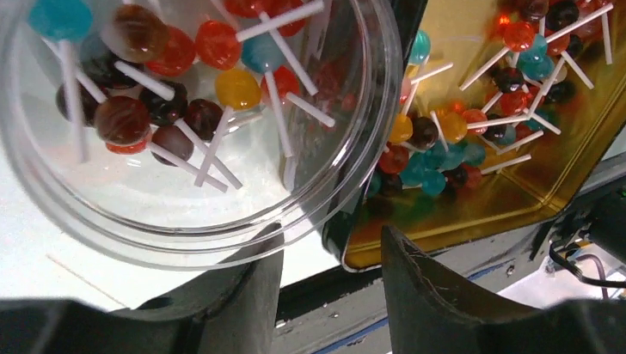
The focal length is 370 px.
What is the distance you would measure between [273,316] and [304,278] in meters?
0.114

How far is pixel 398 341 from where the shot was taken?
0.346 ft

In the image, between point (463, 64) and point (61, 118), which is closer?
point (61, 118)

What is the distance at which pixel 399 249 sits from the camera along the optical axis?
0.360 ft

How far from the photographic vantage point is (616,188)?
0.375 meters

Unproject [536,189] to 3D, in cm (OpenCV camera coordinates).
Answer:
(14.6, 0.8, 23.2)

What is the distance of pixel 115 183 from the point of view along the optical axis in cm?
14.1

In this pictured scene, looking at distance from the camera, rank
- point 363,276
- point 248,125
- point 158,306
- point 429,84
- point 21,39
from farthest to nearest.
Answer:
point 363,276
point 429,84
point 248,125
point 21,39
point 158,306

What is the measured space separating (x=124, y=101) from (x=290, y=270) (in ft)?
0.457

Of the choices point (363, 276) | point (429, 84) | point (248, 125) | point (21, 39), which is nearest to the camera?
point (21, 39)

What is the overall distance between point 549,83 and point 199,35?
0.605 feet

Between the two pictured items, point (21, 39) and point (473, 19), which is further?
point (473, 19)

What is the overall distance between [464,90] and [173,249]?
0.163m

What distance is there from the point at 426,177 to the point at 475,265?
0.176 meters

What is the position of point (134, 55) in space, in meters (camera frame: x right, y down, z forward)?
(-0.046, -0.032, 0.100)

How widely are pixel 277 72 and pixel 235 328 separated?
0.279 feet

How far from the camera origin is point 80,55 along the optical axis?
106mm

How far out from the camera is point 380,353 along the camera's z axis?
334 mm

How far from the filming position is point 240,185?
16.2cm

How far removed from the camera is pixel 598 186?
0.370 m

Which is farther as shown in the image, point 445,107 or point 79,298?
point 445,107

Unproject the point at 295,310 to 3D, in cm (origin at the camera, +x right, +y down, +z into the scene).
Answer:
(-1.1, 8.9, 24.4)

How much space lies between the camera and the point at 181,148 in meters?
0.128
